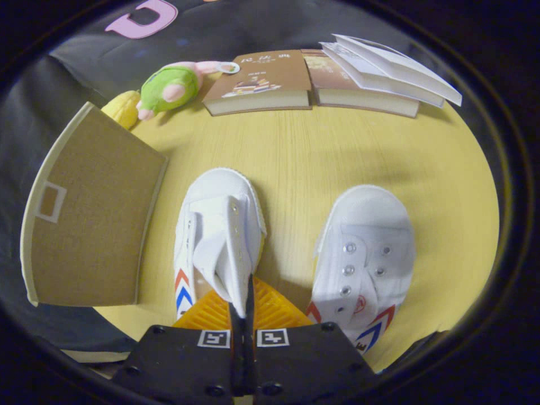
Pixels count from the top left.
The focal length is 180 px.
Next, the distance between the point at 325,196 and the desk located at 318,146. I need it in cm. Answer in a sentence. The straight-line distance between the point at 325,196 and the desk located at 318,146 is 7.2 centimetres.
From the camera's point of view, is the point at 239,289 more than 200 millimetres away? no
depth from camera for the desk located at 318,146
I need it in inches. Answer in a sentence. The desk located at 318,146 appears at a camera distance of 8.3 inches.
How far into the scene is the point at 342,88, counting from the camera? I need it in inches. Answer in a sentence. Looking through the camera, the point at 342,88 is about 7.7 inches away.
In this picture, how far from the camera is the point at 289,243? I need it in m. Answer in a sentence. In camera coordinates, the point at 289,243 has a depth of 0.182 metres.
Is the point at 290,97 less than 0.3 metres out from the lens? yes
